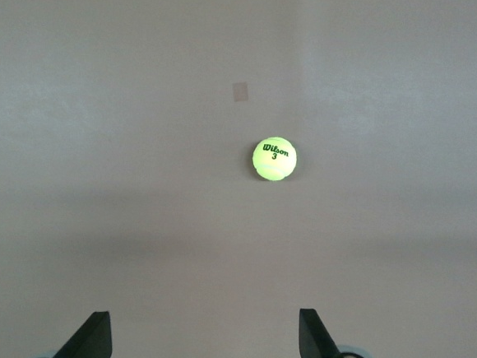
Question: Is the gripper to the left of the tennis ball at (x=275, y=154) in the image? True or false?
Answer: True.

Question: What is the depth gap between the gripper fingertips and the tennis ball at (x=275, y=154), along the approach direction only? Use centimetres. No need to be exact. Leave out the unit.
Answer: 33

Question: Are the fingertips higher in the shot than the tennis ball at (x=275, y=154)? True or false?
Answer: False.

